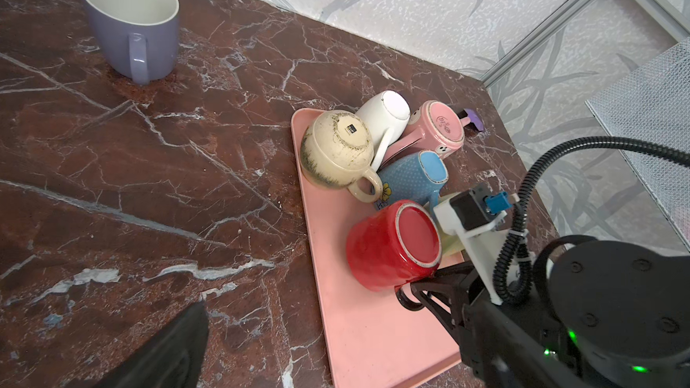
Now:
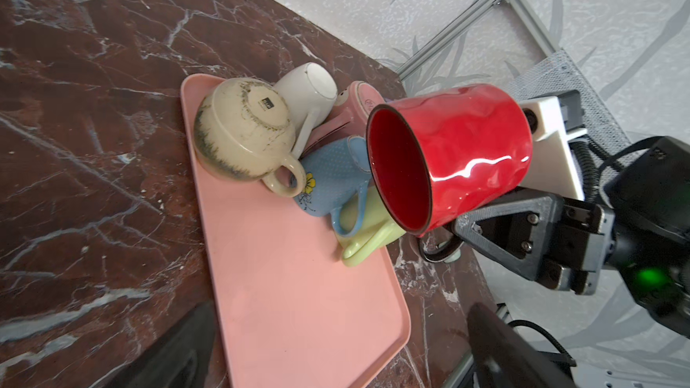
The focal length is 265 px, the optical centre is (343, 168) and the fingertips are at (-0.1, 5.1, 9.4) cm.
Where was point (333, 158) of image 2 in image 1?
[406, 170]
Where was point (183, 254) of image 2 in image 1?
[293, 241]
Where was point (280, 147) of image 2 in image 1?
[361, 162]
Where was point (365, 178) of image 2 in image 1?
[435, 188]
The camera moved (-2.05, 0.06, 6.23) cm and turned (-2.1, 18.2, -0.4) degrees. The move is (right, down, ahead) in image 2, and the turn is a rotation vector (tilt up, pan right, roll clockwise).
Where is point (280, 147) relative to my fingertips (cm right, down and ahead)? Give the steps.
Match in image 1: (361, 162)
Lens distortion: small
Without the rotation = (361, 162) rotated by (2.1, -18.2, 0.4) degrees = (275, 152)
Disparity in x = 275 - 280 = -5 px, too small to triangulate
Depth ≈ 27.1 cm
Right of the camera = (x - centre x) * depth / focal length = (280 - 343) * 27.1 / 265 = -6.4 cm
Down from the camera = (y - centre y) * depth / focal length = (147 - 168) * 27.1 / 265 = -2.1 cm
From the fingertips = (right, down, depth) - fingertips = (-6.4, -2.1, 27.1) - (-0.1, 5.1, 9.4) = (-6.3, -7.2, 17.7) cm
Between the fingers? no
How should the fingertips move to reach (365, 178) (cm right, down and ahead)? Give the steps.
Match in image 1: (435, 188)
Lens distortion: small
Without the rotation = (435, 188) rotated by (2.1, -18.2, 0.4) degrees = (347, 178)
Disparity in x = 347 - 365 = -18 px
Pixels from centre = 347 - 343 = 4 px
Depth = (focal length * move right - pixels from centre * move ahead) / disparity = (265 * (-2.05) - 4 * 6.23) / (-18) = (-543.25 - 24.92) / (-18) = -568.17 / (-18) = 31.6 cm
Right of the camera ≈ 2.6 cm
Down from the camera ≈ 1.0 cm
From the fingertips = (right, down, depth) - fingertips = (2.6, 1.0, 31.6) - (-0.1, 5.1, 9.4) = (2.7, -4.1, 22.2) cm
Between the fingers? no
